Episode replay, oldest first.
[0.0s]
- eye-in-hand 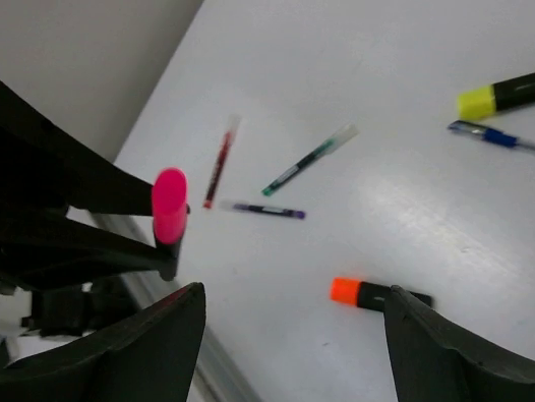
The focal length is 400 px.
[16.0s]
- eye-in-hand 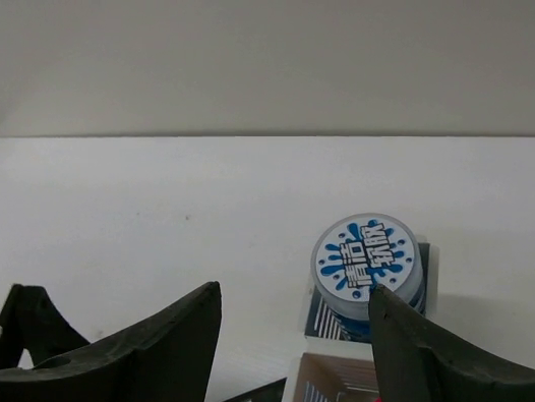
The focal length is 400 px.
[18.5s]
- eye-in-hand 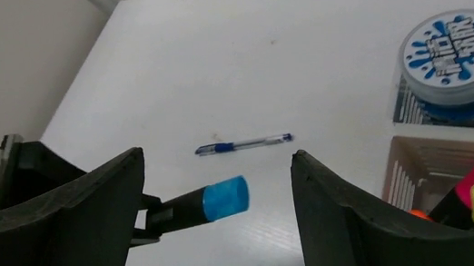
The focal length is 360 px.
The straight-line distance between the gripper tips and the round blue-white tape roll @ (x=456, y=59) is 0.18 m.
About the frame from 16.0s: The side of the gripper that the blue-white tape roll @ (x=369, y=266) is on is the right.
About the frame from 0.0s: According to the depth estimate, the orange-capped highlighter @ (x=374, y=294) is 0.40 m from the camera.
